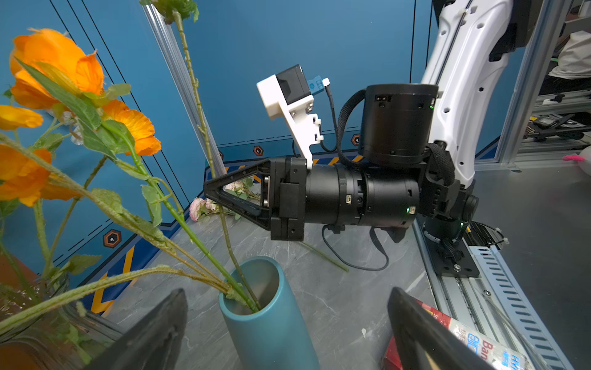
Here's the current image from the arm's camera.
Along the gripper's pointing direction, how far is the fingertip plane from the blue vase at [269, 335]?
2.3 inches more.

Align with the blue vase at [269, 335]: left or right?
The answer is left.

My hand camera: how far up or down to the blue vase at [269, 335] from my aim?
The blue vase at [269, 335] is 5.2 inches down.

